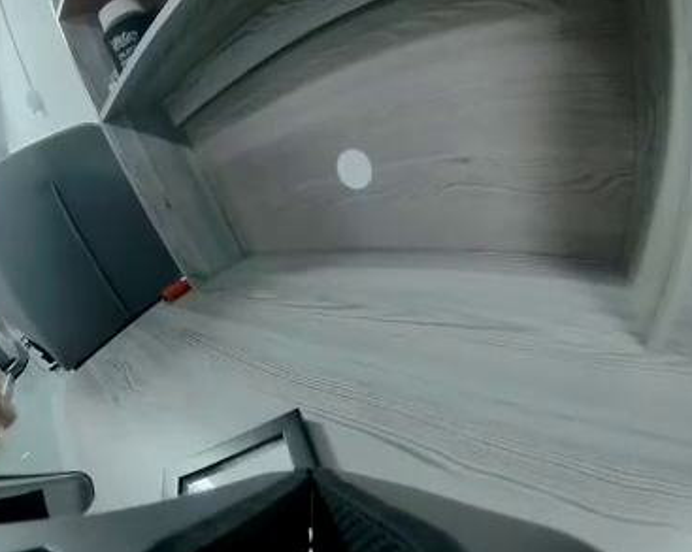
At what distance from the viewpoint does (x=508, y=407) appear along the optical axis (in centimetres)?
15.1

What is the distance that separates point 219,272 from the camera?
521 mm

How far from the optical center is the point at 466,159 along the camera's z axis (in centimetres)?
28.3

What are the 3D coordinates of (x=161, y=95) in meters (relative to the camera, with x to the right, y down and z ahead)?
(-0.287, -0.310, 0.384)

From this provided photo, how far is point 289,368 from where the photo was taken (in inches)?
9.15

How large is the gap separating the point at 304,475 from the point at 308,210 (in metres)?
0.384

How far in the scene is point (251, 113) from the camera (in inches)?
14.82

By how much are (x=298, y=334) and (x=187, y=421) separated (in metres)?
0.134

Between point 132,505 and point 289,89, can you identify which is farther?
point 289,89

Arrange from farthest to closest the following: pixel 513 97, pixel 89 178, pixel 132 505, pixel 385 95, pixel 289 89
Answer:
pixel 89 178, pixel 289 89, pixel 385 95, pixel 513 97, pixel 132 505

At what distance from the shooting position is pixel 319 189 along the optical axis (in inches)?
15.62

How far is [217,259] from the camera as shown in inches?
20.64

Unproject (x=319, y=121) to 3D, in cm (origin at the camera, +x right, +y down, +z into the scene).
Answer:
(-2.9, -19.2, 34.0)

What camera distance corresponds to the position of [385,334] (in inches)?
9.51

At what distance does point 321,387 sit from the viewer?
204mm

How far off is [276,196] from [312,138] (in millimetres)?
121

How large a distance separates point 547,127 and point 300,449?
0.331 m

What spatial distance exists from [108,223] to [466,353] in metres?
0.642

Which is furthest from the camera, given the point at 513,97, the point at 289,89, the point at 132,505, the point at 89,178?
the point at 89,178

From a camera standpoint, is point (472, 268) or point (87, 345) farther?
point (87, 345)

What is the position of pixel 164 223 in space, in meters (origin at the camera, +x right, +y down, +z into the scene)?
(-0.307, -0.102, 0.437)

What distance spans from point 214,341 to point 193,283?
0.230 metres

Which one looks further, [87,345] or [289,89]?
[87,345]
